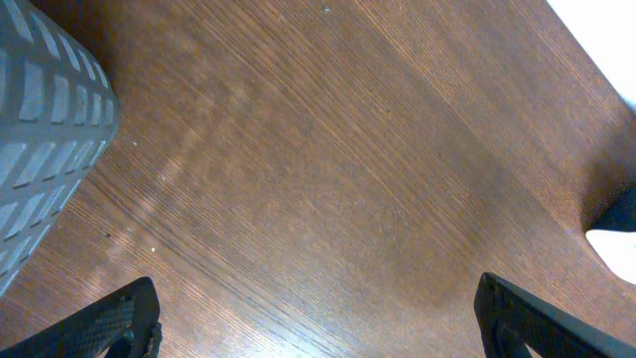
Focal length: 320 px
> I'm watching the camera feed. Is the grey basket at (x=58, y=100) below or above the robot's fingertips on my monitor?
above
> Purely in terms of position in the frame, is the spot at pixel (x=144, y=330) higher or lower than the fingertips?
lower
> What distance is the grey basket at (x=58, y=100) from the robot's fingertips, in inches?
roughly 5.7 in
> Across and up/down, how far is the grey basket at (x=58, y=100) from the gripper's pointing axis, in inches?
4.6 in left / 1.6 in up
